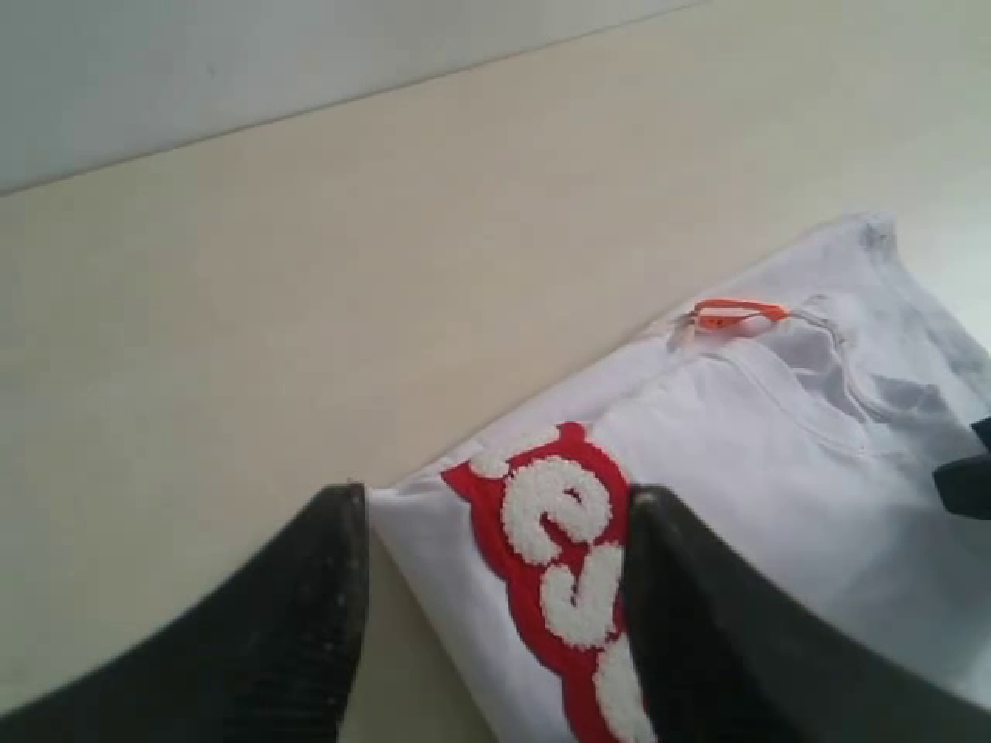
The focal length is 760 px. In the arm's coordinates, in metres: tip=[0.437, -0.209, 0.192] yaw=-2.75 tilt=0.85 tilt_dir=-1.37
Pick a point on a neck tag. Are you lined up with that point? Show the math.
Neck tag: at (739, 315)
Spot straight below the gripper: (379, 654)
Error right in the picture ~ 0.179 m
Error up in the picture ~ 0.173 m
Picture right, in the arm's axes = (cos(yaw), sin(yaw)) = (cos(-2.75), sin(-2.75)) = (-0.924, -0.382)
Picture up, in the arm's axes = (-sin(yaw), cos(yaw)) = (0.382, -0.924)
Move = error right * picture right + error up * picture up = 0.179 * (-0.924, -0.382) + 0.173 * (0.382, -0.924) = (-0.099, -0.228) m
Target = tip + move = (0.437, -0.209) + (-0.099, -0.228) = (0.338, -0.437) m
Length of the move = sqrt((-0.099)**2 + (-0.228)**2) = 0.249 m
Lined up (within 0.02 m)? 0.249 >= 0.02, so no
